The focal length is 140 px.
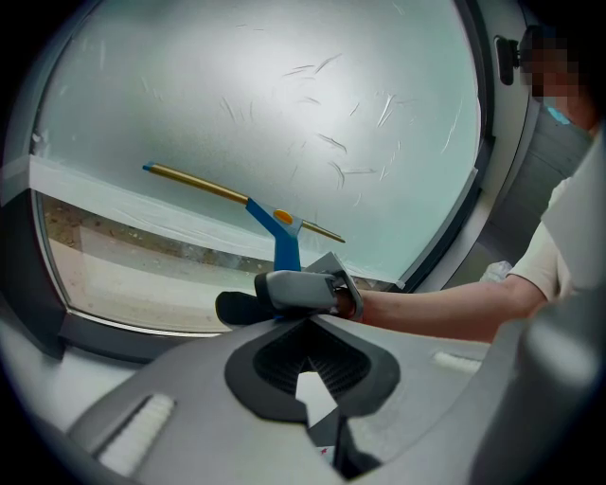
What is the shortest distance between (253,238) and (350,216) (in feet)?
0.702

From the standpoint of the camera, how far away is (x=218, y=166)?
0.487ft

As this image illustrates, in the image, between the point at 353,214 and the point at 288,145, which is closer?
the point at 288,145

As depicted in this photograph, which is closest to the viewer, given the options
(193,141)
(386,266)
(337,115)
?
(193,141)

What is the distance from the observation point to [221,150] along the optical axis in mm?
139

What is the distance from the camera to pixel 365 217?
0.337 meters

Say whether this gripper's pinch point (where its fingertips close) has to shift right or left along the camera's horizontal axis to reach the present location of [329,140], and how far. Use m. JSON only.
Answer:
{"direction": "right", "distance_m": 0.032}

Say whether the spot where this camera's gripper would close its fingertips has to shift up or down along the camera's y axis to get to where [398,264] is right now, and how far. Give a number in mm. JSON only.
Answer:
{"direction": "down", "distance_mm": 72}

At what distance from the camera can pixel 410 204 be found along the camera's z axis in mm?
412

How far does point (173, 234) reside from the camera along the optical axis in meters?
0.163

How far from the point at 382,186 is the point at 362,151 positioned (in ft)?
0.372

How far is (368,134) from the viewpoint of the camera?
206mm

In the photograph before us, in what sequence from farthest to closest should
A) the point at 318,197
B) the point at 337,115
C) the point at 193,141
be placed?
the point at 318,197, the point at 337,115, the point at 193,141

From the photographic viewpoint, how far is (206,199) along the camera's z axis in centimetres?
16.5

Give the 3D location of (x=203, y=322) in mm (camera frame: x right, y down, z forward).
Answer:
(-349, 273, 397)

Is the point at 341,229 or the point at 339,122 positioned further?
the point at 341,229

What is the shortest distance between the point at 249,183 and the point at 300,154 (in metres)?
0.083

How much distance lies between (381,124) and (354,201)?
0.532 ft

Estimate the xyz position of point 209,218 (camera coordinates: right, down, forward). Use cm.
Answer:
(-13.4, -3.6, 18.0)

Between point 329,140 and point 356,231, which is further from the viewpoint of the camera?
point 356,231

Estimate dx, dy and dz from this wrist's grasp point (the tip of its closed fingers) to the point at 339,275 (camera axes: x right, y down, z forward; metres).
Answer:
(0.036, -0.014, 0.062)

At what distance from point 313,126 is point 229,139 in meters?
0.114

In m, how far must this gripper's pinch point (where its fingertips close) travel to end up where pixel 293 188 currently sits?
0.175

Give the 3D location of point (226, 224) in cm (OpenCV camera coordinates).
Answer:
(-11.6, -2.8, 19.9)

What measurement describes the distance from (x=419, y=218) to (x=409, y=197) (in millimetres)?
230

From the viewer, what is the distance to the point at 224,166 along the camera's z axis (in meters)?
0.152

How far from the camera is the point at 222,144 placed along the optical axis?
0.137 meters
